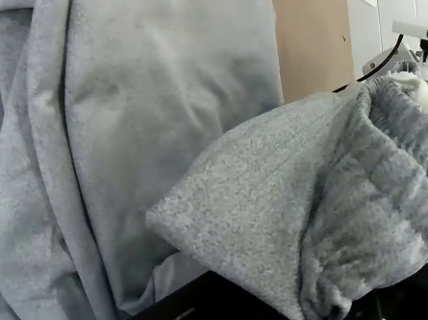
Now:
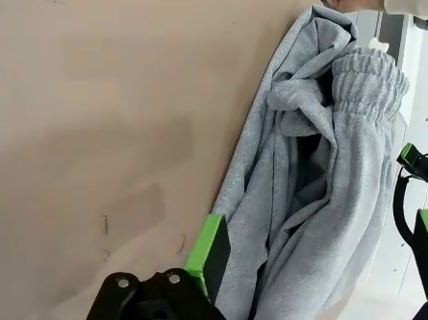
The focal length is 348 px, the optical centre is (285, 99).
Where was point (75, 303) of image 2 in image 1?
out of view
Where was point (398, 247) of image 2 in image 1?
hidden
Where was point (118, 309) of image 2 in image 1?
on the gripper
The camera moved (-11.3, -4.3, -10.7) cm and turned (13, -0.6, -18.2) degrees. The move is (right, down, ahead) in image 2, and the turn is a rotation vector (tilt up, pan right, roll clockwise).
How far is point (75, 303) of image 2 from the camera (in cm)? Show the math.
Match in image 1: out of view, so can't triangulate
Depth ≈ 10.4 cm
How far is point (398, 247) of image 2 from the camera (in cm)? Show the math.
Match in image 1: hidden, so can't triangulate
Depth ≈ 174.5 cm
